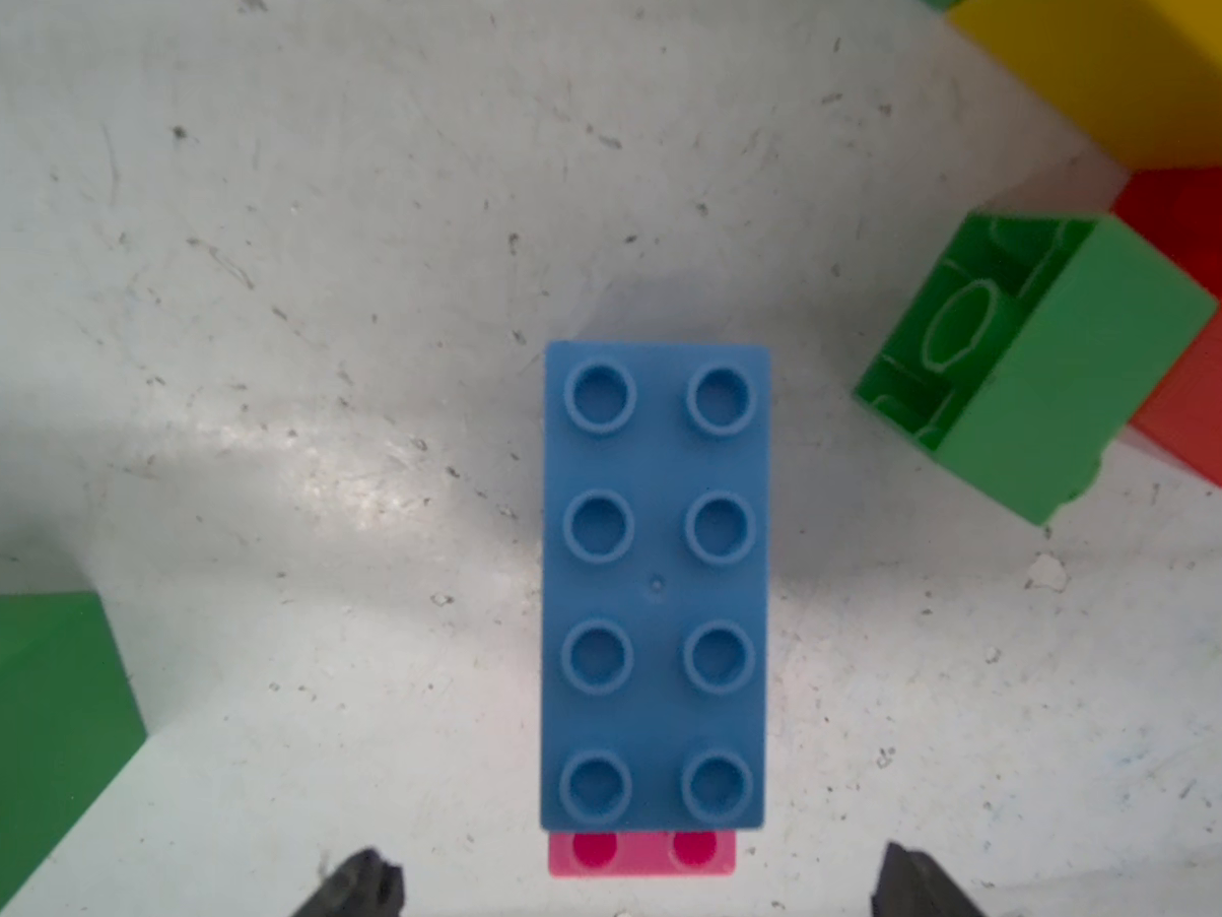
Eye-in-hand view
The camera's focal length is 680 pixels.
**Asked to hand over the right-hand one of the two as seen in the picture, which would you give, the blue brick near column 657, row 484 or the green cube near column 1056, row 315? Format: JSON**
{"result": "the green cube"}

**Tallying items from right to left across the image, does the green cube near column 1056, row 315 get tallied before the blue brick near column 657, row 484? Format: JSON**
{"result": "yes"}

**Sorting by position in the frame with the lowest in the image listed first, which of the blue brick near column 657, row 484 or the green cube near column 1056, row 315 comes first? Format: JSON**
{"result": "the blue brick"}

